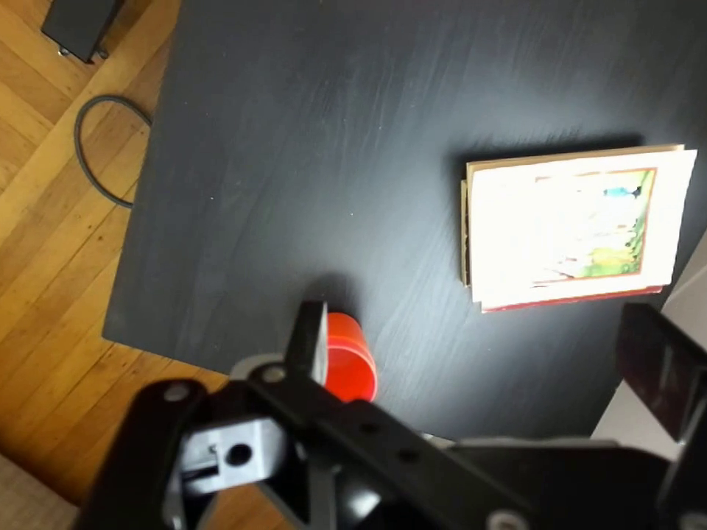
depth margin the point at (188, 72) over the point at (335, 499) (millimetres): 393
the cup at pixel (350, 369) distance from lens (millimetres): 511
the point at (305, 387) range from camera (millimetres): 111
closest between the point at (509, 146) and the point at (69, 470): point at (509, 146)
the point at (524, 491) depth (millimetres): 84
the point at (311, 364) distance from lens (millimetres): 125
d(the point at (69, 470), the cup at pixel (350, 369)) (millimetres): 959
